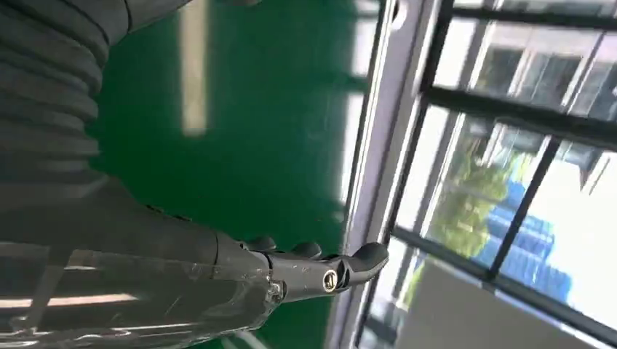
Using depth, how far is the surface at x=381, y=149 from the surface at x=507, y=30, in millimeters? It comes to 1075 millimeters.
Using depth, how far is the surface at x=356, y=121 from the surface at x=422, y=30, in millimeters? It comes to 1617 millimeters.
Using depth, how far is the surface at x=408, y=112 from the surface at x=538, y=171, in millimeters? It comes to 935 millimeters.
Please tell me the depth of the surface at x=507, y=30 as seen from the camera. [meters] It's roughly 1.971 meters from the lens.
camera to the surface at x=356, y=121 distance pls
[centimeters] 69.6 centimeters or so.
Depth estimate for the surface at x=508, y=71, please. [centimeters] The depth is 202.8 centimeters.
